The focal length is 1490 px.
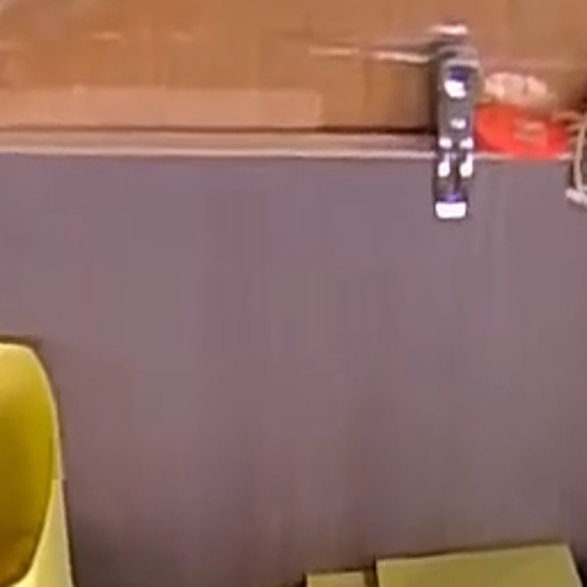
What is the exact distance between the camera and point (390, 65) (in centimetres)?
53.7

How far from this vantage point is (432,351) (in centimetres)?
59.1

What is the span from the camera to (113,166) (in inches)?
21.37

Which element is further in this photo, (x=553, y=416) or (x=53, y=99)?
(x=553, y=416)

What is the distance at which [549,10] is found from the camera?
529 millimetres

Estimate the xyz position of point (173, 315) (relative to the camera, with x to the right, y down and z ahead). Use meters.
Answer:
(-0.047, 0.009, 0.588)

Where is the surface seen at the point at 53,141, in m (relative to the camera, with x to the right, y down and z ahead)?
(-0.085, -0.055, 0.545)

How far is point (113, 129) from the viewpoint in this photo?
54.4cm

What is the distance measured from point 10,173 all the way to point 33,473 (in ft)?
0.405

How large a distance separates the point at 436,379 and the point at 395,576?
0.085 meters

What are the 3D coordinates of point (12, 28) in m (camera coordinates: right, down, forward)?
(-0.096, -0.091, 0.525)

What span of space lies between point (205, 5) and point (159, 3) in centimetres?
1.7

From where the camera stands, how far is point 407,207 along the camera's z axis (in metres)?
0.546

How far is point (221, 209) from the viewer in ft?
1.819

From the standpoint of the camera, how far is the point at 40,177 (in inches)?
21.67

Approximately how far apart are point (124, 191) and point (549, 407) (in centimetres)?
19.4

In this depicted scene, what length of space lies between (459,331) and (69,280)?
0.500 feet

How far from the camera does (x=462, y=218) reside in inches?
21.52

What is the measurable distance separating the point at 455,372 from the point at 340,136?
11.5 cm
